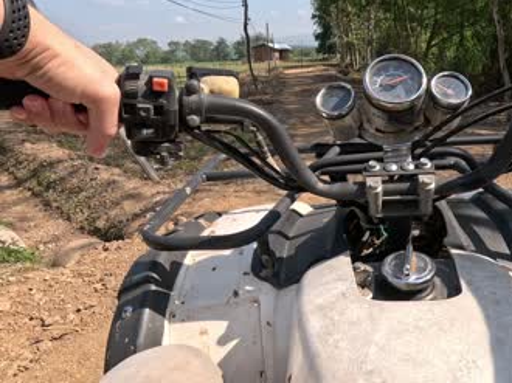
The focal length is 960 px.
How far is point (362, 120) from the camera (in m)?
1.37
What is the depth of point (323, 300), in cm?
113.2
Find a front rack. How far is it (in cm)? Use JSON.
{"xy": [444, 158], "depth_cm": 145.6}
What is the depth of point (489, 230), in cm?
144.0
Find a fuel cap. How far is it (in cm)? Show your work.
Location: (408, 270)
Edge pixels: (382, 267), (435, 272)
Size in the image = √((435 - 382)² + (272 - 267)²) = 53 px
Actual size ≈ 6.5 cm
Depth = focal length × actual size / size in the image = 960 × 6.5 / 53 = 117.7 cm
